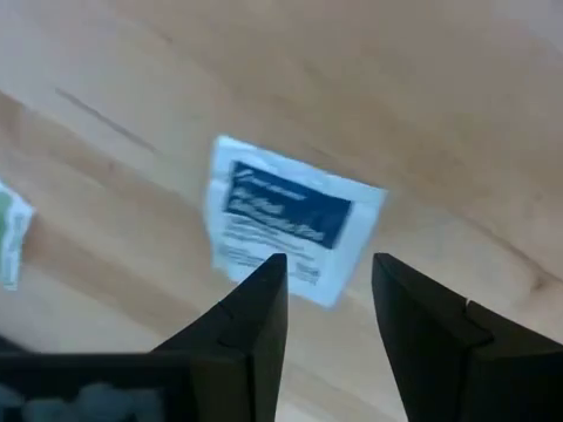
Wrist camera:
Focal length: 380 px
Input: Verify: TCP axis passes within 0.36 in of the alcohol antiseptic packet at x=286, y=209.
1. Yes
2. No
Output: 2
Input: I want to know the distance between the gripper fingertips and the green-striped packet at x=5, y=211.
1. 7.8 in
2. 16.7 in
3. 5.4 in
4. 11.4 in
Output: 3
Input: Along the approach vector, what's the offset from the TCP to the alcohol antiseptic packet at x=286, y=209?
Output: 0.7 in
